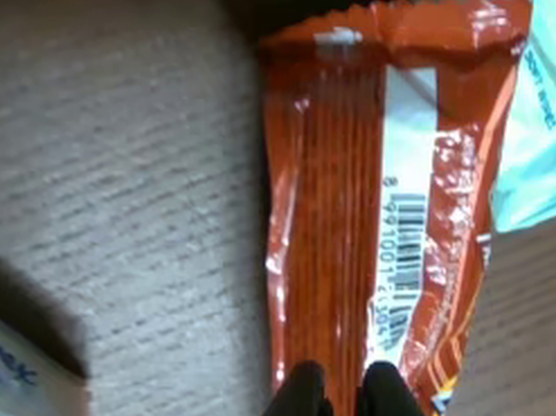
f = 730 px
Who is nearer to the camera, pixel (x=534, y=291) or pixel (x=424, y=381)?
The nearer one is pixel (x=424, y=381).

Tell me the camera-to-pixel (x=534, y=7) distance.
About 130 millimeters.

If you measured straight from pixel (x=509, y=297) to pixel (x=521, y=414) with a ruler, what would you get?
Straight line: 40 millimeters.

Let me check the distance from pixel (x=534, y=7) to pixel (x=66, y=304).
Around 112 millimeters, point to point.

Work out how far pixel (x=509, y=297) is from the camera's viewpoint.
It's roughly 187 millimeters from the lens.

